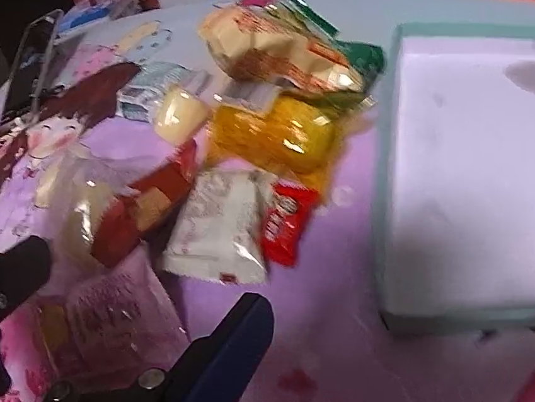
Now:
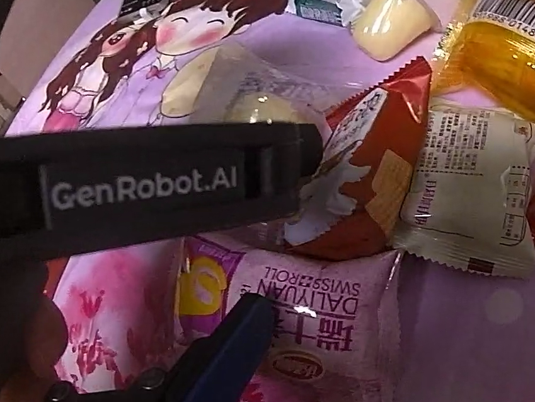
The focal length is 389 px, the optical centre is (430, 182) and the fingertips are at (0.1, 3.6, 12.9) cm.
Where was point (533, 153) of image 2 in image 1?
[266, 193]
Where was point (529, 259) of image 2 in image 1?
[258, 269]
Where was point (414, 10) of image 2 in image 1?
[192, 104]
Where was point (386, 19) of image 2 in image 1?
[173, 114]
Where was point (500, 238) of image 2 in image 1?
[235, 257]
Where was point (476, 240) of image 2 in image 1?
[220, 260]
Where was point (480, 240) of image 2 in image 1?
[223, 259]
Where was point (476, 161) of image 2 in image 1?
[221, 206]
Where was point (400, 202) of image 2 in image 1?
[164, 242]
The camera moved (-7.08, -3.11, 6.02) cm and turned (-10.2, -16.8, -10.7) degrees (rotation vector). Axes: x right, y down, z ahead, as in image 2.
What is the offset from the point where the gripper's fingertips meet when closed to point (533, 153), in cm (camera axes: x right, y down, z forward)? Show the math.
Same point in image 1: (266, 193)
Lens distortion: too large to triangulate
Estimated depth ≈ 15.7 cm
Right of the camera = (x - centre x) · depth / focal length = (533 - 430) · 15.7 / 389 = 4.2 cm
Down from the camera = (y - centre y) · depth / focal length = (153 - 182) · 15.7 / 389 = -1.2 cm
Offset = (right, down, depth) - fingertips = (4.2, -1.2, 15.7) - (0.1, 3.6, 12.9) = (4.1, -4.8, 2.8) cm
Is that point where the fingertips would close? no
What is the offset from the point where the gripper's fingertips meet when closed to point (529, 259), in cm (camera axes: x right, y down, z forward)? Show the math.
Same point in image 1: (258, 269)
Lens distortion: too large to triangulate
Estimated depth ≈ 14.1 cm
Right of the camera ≈ 3.7 cm
Down from the camera ≈ 2.9 cm
Offset = (right, down, depth) - fingertips = (3.7, 2.9, 14.1) - (0.1, 3.6, 12.9) = (3.6, -0.7, 1.2) cm
Is that point where the fingertips would close? maybe
